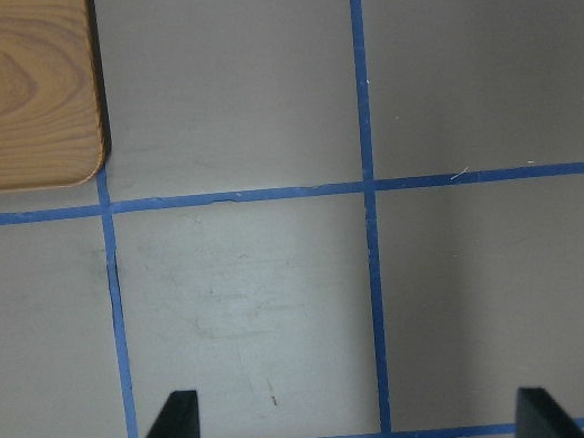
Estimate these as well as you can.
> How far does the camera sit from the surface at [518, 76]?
44.6 cm or so.
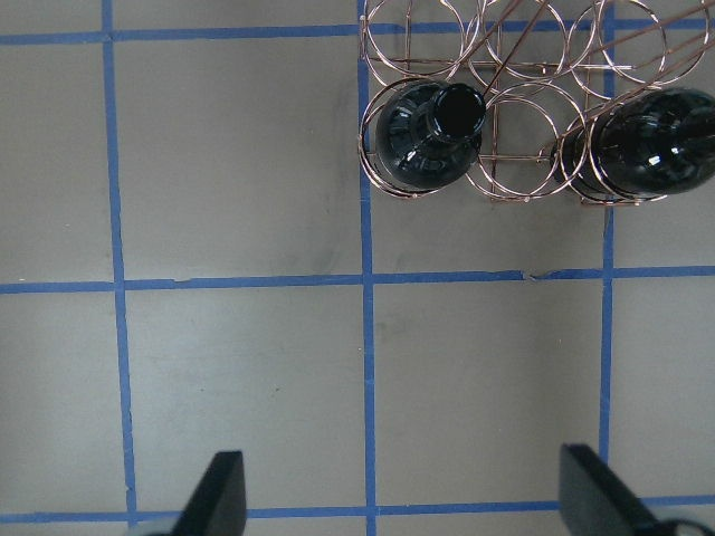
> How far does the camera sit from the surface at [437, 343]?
51.5 cm or so.
